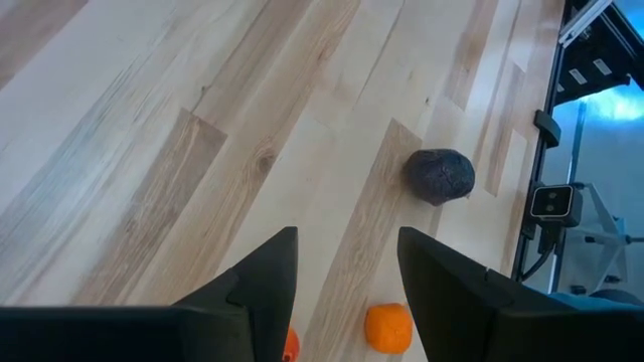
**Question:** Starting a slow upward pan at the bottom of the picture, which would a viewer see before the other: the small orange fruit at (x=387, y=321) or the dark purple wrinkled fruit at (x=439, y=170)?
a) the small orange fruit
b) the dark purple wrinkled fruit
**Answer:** a

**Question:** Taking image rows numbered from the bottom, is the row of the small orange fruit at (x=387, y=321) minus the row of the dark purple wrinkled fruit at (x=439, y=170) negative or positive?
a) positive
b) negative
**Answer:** b

